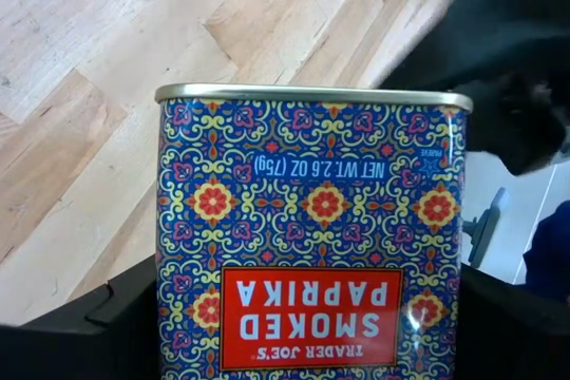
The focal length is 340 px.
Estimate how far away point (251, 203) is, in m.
0.07
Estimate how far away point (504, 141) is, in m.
0.20
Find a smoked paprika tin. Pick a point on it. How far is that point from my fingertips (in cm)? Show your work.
Where the fingertips would meet: pixel (296, 253), depth: about 11.0 cm
Smoked paprika tin: pixel (311, 172), depth: about 6.5 cm
Forward = object depth - fingertip depth = 6.5 - 11.0 = -4.5 cm
Right of the fingertips: about -0.1 cm
Down from the fingertips: about -2.3 cm
Straight-line distance = sqrt(forward^2 + right^2 + down^2) = sqrt((-4.5)^2 + (-0.1)^2 + (-2.3)^2) = 5.1 cm
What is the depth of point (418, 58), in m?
0.14
